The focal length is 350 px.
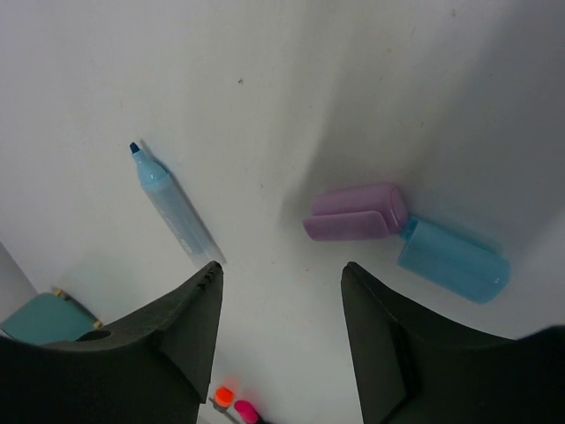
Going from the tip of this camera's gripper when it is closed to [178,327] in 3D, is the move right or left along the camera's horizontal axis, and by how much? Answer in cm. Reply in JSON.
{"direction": "left", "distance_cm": 2.6}

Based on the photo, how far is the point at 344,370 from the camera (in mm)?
269

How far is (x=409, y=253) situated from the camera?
5.70 inches

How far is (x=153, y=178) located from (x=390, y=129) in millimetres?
148

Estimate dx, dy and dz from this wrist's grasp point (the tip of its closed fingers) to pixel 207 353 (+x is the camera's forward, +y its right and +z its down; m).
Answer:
(-0.027, -0.026, 0.026)

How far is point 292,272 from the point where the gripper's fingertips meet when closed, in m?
0.074

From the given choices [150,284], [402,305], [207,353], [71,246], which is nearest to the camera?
[402,305]

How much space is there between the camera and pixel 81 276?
1.608 feet

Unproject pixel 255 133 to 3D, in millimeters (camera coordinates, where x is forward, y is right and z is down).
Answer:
(166, -15, -38)

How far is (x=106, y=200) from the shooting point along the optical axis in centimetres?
29.3

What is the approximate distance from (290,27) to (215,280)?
0.324 ft

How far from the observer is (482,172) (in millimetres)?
124

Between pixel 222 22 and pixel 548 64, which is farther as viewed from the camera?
pixel 222 22

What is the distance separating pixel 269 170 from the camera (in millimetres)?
176

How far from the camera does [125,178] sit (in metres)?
0.254

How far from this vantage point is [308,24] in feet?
0.400

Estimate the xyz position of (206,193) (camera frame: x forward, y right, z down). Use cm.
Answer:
(21.5, -5.0, -1.3)

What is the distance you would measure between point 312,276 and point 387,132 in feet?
0.356

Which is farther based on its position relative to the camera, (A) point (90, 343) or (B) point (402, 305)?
(B) point (402, 305)

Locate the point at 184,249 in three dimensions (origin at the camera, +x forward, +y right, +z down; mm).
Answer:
(246, -72, 25)

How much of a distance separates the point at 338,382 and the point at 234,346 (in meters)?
0.119

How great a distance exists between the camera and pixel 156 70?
172 mm

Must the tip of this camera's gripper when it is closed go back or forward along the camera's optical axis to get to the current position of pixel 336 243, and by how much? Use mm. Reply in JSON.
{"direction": "forward", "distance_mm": 36}

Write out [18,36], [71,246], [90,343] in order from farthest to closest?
[71,246], [18,36], [90,343]

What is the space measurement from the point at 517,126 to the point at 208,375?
0.132 metres

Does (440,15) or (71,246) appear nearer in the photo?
(440,15)

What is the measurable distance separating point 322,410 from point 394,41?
343 millimetres
